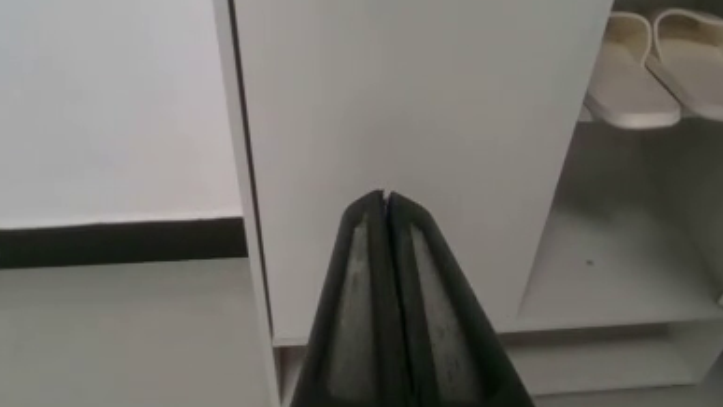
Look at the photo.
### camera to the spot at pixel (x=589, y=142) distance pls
81 centimeters

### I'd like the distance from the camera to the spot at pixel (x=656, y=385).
71 centimeters

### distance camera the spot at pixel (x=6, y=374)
69 centimeters

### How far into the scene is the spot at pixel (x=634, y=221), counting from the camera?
73 centimeters

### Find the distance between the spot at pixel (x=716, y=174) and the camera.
66 centimeters

